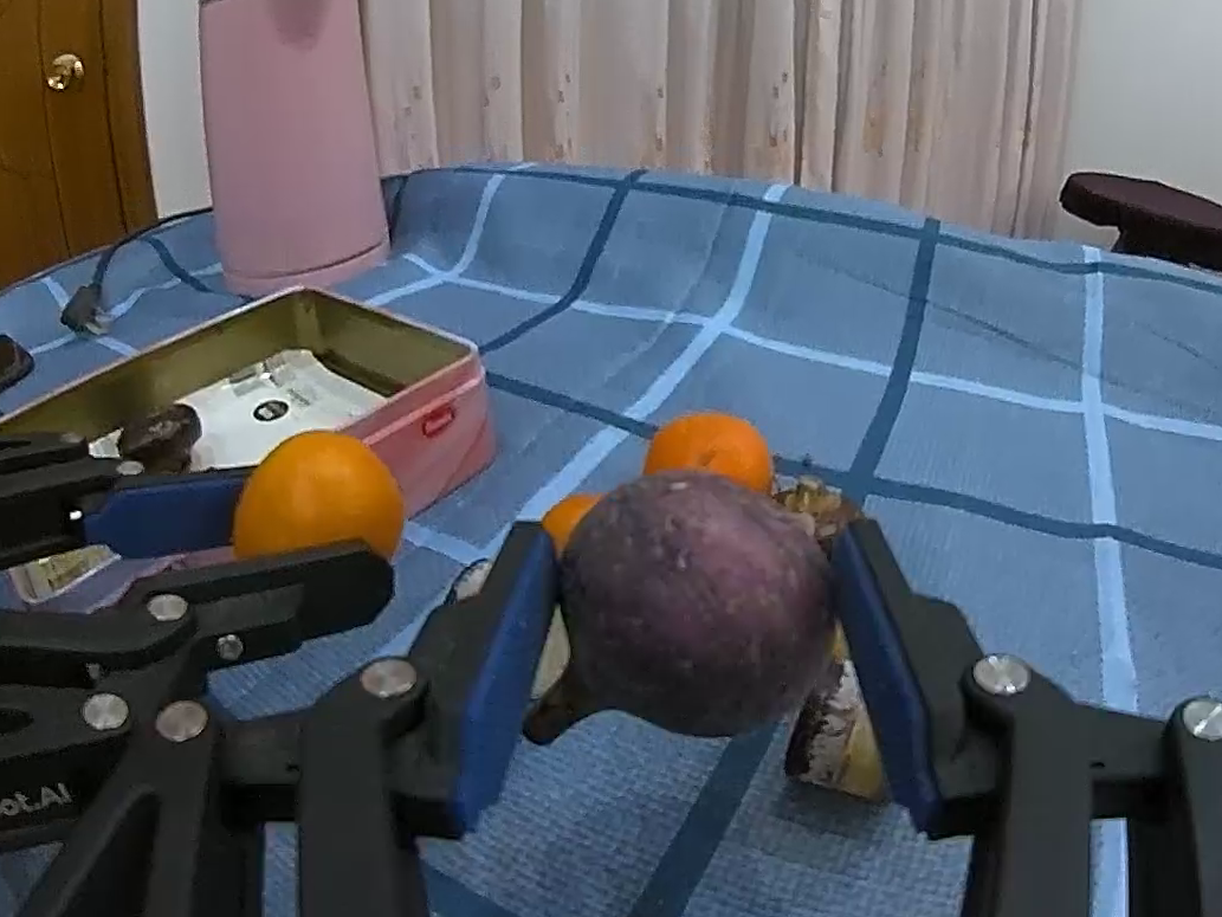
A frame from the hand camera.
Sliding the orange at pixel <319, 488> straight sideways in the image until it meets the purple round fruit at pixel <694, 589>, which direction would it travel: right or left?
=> right
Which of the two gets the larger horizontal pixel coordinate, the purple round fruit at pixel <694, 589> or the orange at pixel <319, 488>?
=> the purple round fruit
